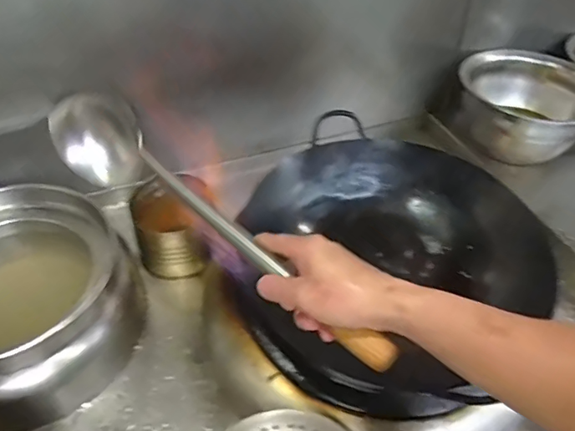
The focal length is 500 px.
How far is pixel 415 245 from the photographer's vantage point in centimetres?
82.0

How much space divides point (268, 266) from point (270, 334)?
0.734 ft

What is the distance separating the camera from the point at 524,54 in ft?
3.734

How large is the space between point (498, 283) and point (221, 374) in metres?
0.446

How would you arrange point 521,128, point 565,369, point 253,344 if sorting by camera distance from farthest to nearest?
point 521,128, point 253,344, point 565,369

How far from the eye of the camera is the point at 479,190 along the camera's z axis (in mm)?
809

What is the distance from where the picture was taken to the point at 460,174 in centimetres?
81.8

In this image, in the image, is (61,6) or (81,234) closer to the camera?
(81,234)

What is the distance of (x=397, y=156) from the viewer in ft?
2.789

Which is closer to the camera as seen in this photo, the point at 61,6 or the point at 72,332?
the point at 72,332

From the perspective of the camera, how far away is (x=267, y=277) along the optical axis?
1.574 feet

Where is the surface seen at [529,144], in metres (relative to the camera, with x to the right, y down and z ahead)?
(0.490, -0.145, 1.008)

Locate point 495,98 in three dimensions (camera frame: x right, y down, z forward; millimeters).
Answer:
(490, -277, 1174)

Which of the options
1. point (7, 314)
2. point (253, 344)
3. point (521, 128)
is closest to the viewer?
point (253, 344)

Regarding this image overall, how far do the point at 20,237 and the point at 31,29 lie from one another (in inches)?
19.02

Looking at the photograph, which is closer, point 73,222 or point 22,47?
point 73,222

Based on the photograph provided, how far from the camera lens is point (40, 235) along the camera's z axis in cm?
82.5

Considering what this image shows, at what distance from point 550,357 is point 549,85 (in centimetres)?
95.0

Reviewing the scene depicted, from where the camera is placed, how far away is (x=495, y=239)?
2.583 feet

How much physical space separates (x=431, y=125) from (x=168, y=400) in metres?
0.821

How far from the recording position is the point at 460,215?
797 millimetres

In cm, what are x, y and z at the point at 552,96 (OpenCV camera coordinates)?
(60.2, -27.1, 113.4)

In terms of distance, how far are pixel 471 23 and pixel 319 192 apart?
31.06 inches
